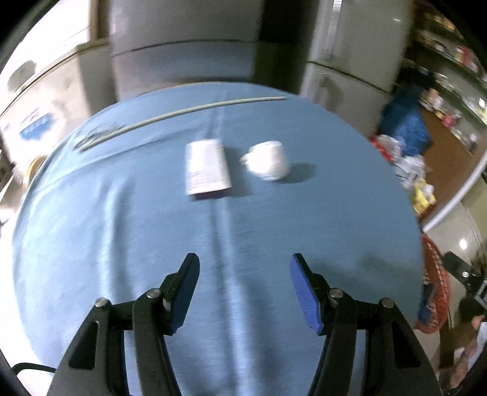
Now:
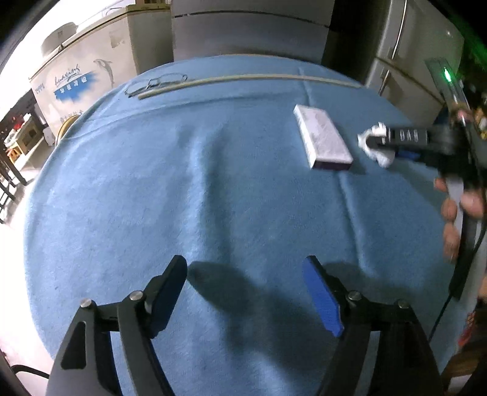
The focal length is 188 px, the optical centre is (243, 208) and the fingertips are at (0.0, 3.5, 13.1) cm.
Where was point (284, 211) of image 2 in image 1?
[163, 243]
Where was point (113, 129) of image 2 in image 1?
[61, 184]
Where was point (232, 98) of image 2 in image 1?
[145, 145]
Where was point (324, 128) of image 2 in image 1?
[209, 161]
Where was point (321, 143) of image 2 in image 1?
[199, 177]
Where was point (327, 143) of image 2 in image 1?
[206, 176]
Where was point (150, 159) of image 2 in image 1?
[82, 212]
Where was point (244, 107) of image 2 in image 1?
[151, 152]
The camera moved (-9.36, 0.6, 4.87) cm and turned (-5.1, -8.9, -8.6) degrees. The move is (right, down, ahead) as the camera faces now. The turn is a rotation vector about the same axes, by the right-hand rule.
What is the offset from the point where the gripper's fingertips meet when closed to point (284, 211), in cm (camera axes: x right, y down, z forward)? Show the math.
Same point in image 1: (163, 243)
Lens distortion: too large to triangulate
Depth by eye ≈ 15.1 cm
Right of the camera = (x - centre x) * depth / focal length = (284 - 243) * 15.1 / 188 = 3.3 cm
Down from the camera = (y - centre y) * depth / focal length = (211 - 208) * 15.1 / 188 = 0.2 cm
Offset = (right, down, depth) - fingertips = (3.3, 0.2, 15.1) - (0.0, 3.5, 13.1) = (3.3, -3.3, 2.0) cm
If I closed now, would that point be between the fingertips? no
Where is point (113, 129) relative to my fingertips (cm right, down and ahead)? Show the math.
Same point in image 1: (61, 184)
Lens distortion: noticeable, but triangulation still works here
Corrected for the turn = (61, 184) rotated by (5.1, 8.9, 8.6) degrees = (114, 148)
Shift in y = 148 - 129 = 19 px
Pixels from centre = 148 - 208 = -60 px
Depth = (focal length * move down - pixels from centre * move ahead) / shift = (188 * 0.6 - (-60) * 4.87) / 19 = (112.8 - (-292.2)) / 19 = 405 / 19 = 21.3 cm
Right of the camera ≈ -19.4 cm
Down from the camera ≈ -11.9 cm
Offset = (right, down, depth) - fingertips = (-19.4, -11.9, 21.3) - (0.0, 3.5, 13.1) = (-19.4, -15.4, 8.2) cm
If I closed now, would that point be between the fingertips? no
